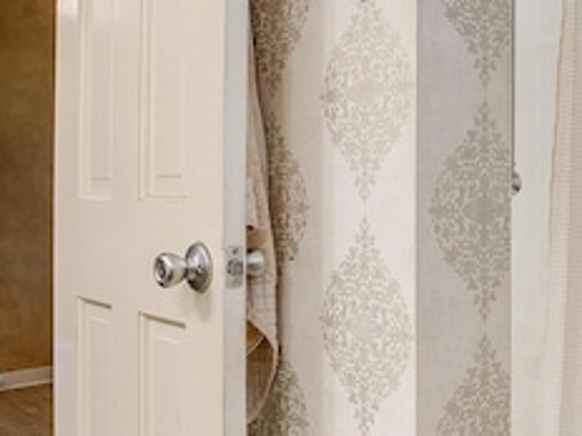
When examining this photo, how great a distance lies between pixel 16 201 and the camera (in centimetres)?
456

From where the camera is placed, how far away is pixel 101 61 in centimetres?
142

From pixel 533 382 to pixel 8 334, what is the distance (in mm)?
3700

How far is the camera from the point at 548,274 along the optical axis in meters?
1.31

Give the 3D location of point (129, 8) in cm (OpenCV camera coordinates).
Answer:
(-24, -34, 132)

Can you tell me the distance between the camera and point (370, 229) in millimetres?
1036

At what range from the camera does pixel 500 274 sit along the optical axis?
108cm

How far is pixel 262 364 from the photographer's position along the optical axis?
4.05 feet

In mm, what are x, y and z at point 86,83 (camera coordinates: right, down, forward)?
(-340, -237, 1468)

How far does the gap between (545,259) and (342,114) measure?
1.61ft

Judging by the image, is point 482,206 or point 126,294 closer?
point 482,206

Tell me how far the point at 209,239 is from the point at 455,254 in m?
0.32

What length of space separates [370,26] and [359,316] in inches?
15.5

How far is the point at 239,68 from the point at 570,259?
2.23ft

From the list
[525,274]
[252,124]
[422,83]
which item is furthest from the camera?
[525,274]

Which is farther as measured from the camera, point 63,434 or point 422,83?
point 63,434

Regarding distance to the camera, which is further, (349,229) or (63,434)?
(63,434)

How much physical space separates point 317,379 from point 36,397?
352cm

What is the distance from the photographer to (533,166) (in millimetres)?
1344

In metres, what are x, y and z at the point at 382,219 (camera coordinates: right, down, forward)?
(0.12, 0.00, 1.01)

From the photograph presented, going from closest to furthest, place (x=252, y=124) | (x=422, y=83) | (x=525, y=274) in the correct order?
(x=422, y=83) → (x=252, y=124) → (x=525, y=274)

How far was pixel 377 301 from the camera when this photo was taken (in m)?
1.02

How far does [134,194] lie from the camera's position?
4.24ft
